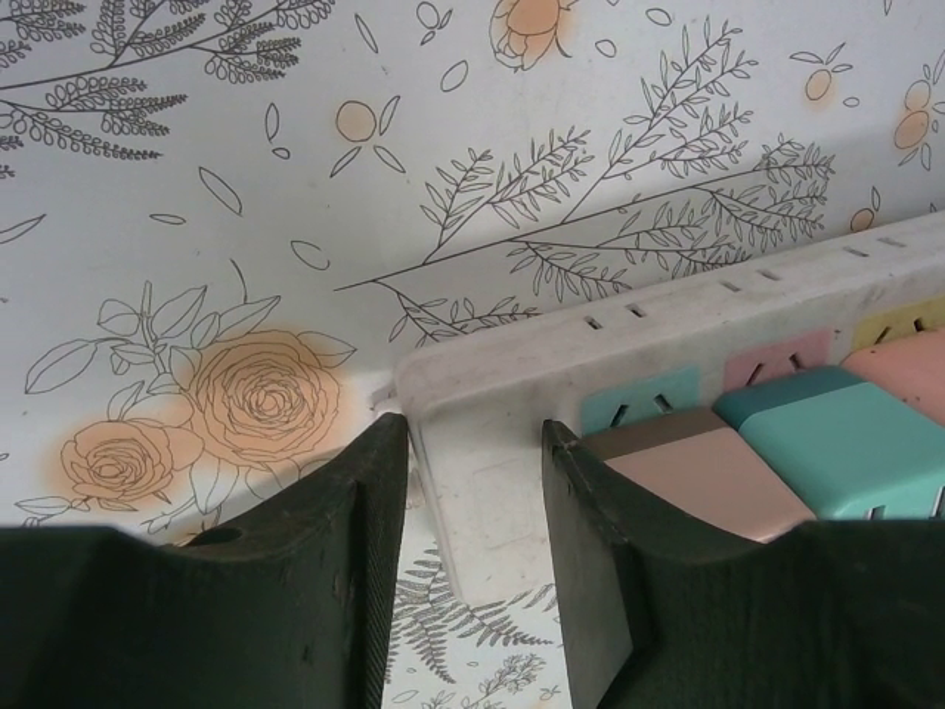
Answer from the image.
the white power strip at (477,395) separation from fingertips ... 0.012 m
